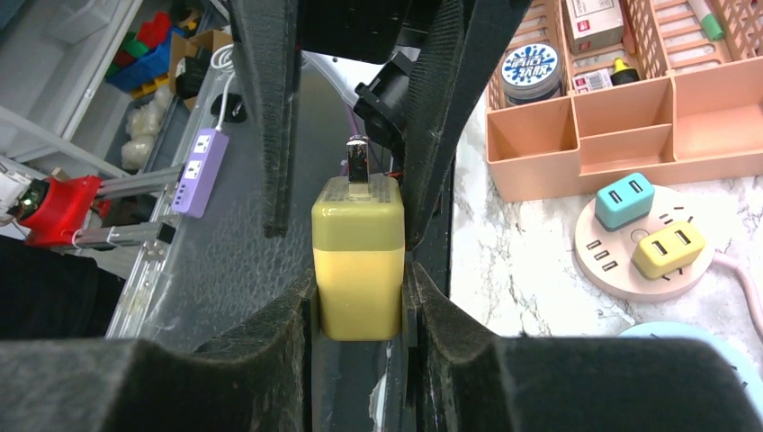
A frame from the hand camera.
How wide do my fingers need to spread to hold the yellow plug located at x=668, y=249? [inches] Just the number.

1.3

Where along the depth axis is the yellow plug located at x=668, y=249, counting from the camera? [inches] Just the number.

11.7

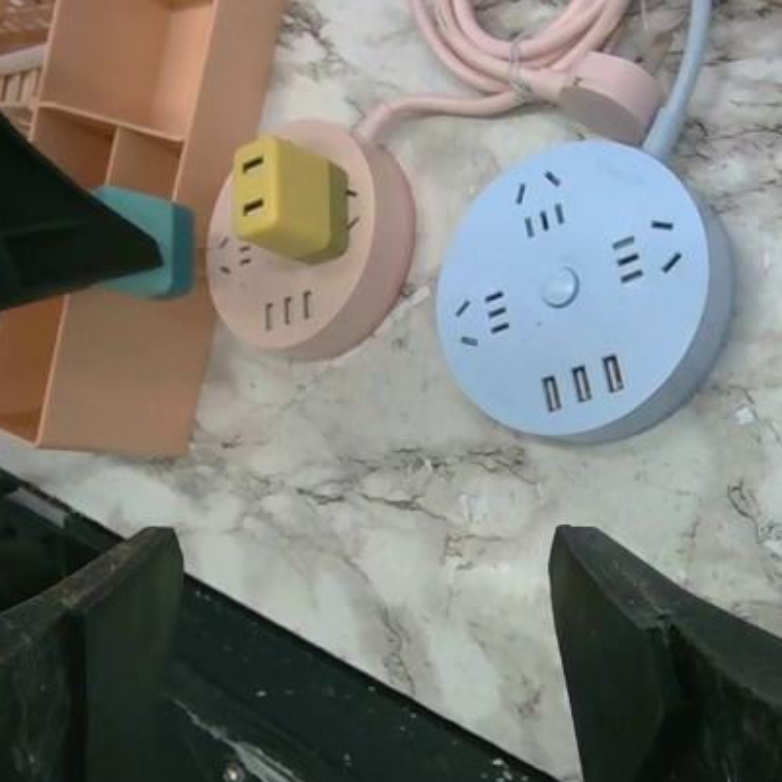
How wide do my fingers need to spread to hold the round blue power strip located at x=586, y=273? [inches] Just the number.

4.1

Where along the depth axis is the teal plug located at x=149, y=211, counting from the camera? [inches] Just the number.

14.4

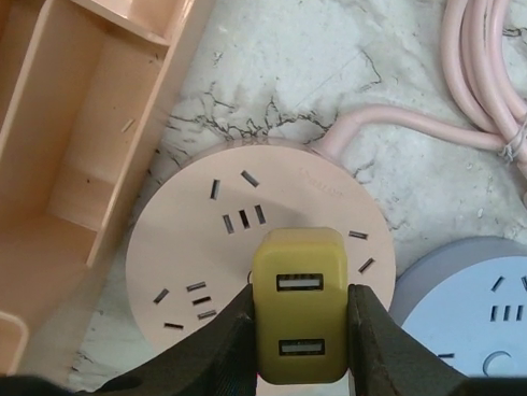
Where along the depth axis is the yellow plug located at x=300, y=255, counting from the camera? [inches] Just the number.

4.9

